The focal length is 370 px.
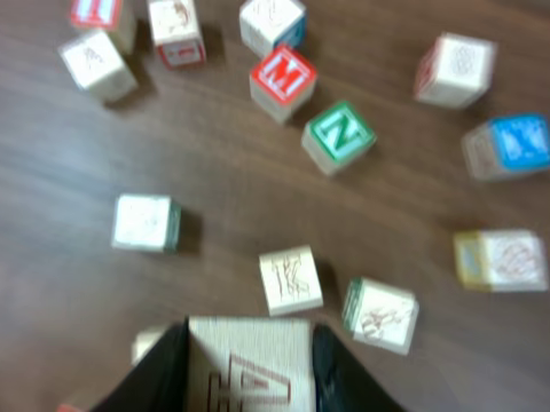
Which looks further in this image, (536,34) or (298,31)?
(536,34)

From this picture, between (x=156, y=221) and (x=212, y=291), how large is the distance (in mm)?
59

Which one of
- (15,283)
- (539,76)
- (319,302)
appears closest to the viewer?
(319,302)

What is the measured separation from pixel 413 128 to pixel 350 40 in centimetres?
7.5

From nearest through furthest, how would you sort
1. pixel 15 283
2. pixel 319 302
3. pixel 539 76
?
pixel 319 302 → pixel 15 283 → pixel 539 76

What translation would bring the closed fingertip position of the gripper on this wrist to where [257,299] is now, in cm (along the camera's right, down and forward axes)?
(-0.5, 2.4, 13.9)

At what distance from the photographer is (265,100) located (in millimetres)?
235

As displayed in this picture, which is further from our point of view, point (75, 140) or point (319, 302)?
point (75, 140)

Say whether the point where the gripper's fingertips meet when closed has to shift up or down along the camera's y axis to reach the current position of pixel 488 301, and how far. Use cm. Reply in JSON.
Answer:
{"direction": "down", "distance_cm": 2.5}

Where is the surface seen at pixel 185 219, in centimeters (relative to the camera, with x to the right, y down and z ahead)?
(-5.9, 0.9, 23.9)

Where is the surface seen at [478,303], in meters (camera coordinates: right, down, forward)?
(0.126, 0.061, 0.238)

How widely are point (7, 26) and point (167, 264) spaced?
0.212 m

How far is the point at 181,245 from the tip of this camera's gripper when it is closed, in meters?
0.152

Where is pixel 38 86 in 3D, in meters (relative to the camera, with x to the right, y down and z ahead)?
(-0.167, -0.085, 0.250)

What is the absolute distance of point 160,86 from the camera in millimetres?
252

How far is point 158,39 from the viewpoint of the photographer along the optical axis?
225 mm

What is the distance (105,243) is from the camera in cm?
23.6

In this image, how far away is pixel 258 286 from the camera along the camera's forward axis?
235mm

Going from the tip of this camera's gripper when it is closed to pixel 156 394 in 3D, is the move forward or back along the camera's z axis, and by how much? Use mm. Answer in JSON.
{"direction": "back", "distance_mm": 34}

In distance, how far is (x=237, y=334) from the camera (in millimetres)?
86

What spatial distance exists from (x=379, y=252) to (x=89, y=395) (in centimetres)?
20.2

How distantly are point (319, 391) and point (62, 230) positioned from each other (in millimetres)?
216

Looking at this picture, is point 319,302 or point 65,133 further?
point 65,133

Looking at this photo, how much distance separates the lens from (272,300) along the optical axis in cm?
20.5

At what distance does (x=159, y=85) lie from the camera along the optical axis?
252 millimetres

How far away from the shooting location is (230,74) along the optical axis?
25.5 cm
